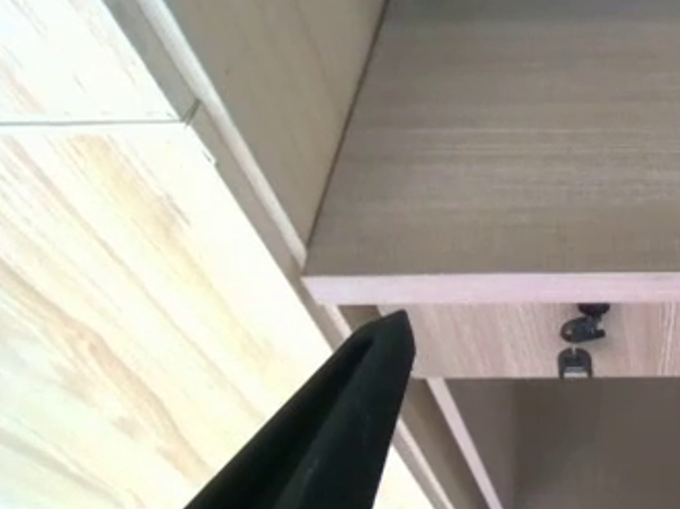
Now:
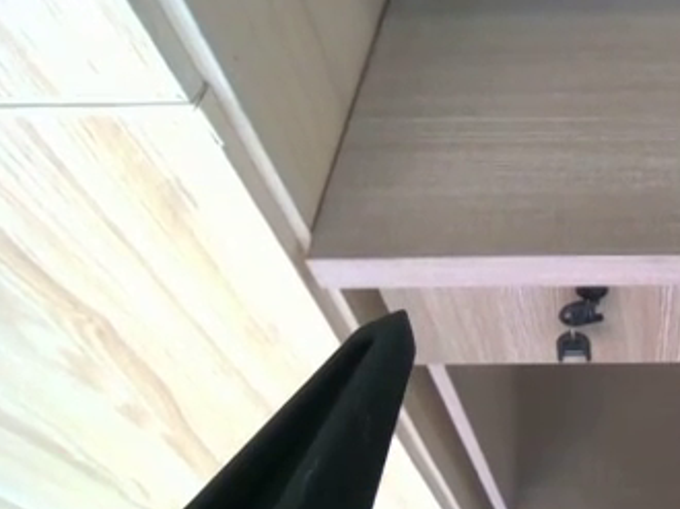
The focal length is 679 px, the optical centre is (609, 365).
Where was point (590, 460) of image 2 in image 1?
[591, 467]
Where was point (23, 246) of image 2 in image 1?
[12, 263]
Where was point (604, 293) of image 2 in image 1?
[606, 310]
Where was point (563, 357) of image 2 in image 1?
[564, 372]
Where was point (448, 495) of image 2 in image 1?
[447, 505]
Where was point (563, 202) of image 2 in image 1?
[565, 217]
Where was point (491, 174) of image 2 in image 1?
[491, 187]
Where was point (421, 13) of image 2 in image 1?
[420, 20]
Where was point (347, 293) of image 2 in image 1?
[344, 309]
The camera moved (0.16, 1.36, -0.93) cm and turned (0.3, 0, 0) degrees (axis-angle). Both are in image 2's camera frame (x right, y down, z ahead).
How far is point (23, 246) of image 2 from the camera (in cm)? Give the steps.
Same point in image 1: (12, 263)
Lens distortion: too large to triangulate
Depth ≈ 40.3 cm
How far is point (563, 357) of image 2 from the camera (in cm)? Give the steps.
Same point in image 1: (564, 372)
Lens distortion: small
Corrected for the turn = (564, 372) rotated by (-0.3, 0, 0) degrees = (564, 376)
Disparity in y = 376 − 357 = 19 px
Pixels from centre = 376 − 365 = 11 px
Depth = (focal length × move down − pixels from centre × move ahead) ÷ disparity = (679 × 1.36 − 11 × (-0.93)) ÷ 19 = (923.44 − (-10.23)) ÷ 19 = 933.67 ÷ 19 = 49.1 cm
